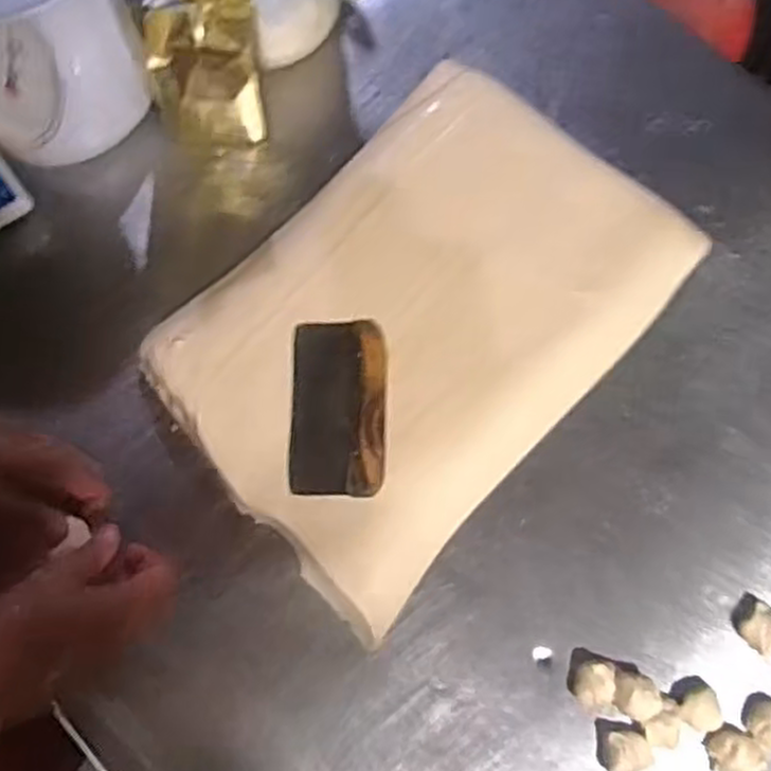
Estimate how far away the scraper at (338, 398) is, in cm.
65.7
